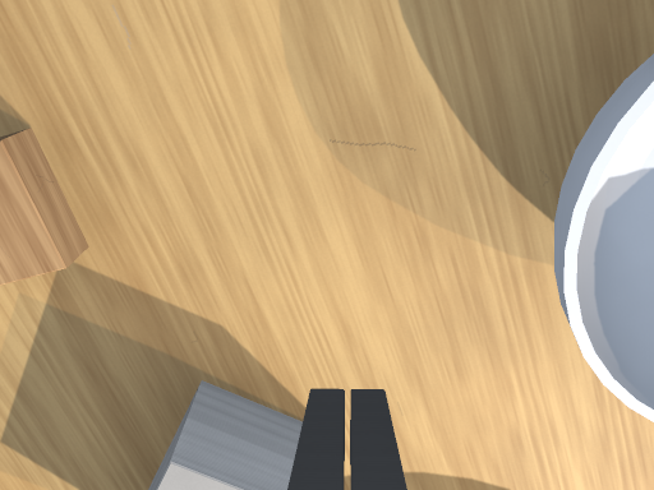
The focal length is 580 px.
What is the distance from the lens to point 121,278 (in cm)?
20.1

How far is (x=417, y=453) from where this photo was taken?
0.226m

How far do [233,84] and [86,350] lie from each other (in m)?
0.112

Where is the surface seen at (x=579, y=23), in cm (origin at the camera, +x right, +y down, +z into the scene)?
(7.1, -6.2, 16.3)

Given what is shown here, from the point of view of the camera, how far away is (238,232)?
19.3 cm

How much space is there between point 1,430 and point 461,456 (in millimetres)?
180

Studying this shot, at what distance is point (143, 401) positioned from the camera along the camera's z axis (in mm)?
222

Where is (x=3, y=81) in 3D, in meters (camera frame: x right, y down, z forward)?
(-0.097, -0.049, 0.176)

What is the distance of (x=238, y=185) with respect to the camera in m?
0.186

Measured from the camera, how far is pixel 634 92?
0.126 meters

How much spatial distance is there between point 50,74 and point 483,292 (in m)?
0.153

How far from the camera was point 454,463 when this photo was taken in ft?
0.747

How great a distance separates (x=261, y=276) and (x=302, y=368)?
0.129 feet

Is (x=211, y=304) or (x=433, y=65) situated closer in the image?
(x=433, y=65)

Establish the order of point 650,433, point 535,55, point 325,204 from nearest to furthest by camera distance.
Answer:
point 535,55, point 325,204, point 650,433

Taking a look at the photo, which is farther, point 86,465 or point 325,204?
point 86,465

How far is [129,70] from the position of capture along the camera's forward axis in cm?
17.3
